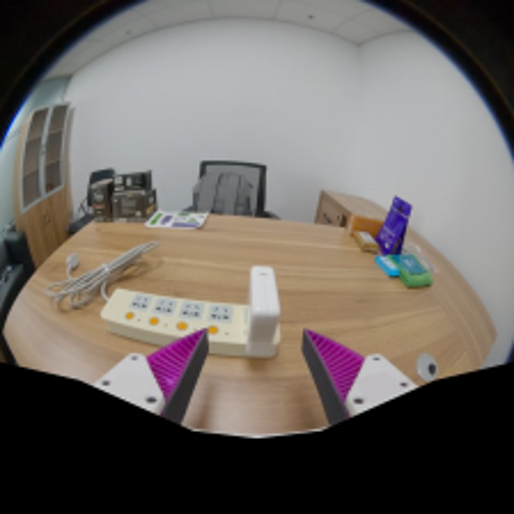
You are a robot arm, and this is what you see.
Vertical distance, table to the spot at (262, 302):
11.5 cm
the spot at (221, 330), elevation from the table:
3.4 cm
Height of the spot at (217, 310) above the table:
3.4 cm
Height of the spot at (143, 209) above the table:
4.7 cm
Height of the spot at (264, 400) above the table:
0.0 cm
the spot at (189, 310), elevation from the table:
3.5 cm
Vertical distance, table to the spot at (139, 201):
7.5 cm
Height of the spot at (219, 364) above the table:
0.0 cm
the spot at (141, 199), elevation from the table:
8.1 cm
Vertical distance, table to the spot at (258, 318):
10.6 cm
